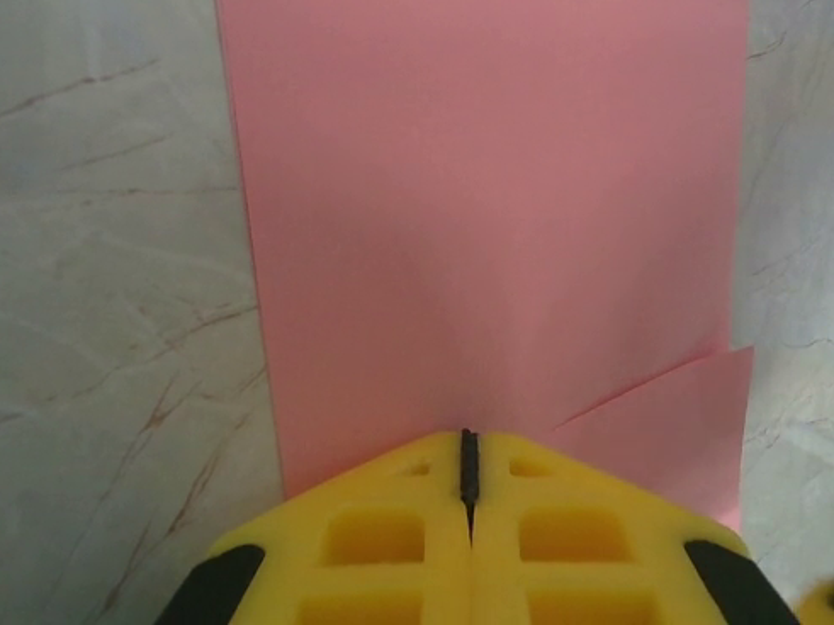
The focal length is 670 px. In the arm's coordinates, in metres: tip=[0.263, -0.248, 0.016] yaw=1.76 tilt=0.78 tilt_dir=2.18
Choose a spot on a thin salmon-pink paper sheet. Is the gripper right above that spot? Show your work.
Thin salmon-pink paper sheet: pixel (483, 9)
Going straight down, the gripper lands at: (456, 464)
Gap right in the picture ≈ 0.004 m
Gap up in the picture ≈ 0.063 m
Picture right, in the arm's axes = (cos(yaw), sin(yaw)) = (cos(1.76), sin(1.76)) = (-0.188, 0.982)
Picture up, in the arm's axes = (-sin(yaw), cos(yaw)) = (-0.982, -0.188)
Move = gap right * picture right + gap up * picture up = 0.004 * (-0.188, 0.982) + 0.063 * (-0.982, -0.188) = (-0.063, -0.008) m
New position = tip + move = (0.263, -0.248) + (-0.063, -0.008) = (0.200, -0.256) m
Distance to move = sqrt((-0.063)^2 + (-0.008)^2) = 0.064 m
Lined up (within 0.02 m)? 0.064 >= 0.02, so no
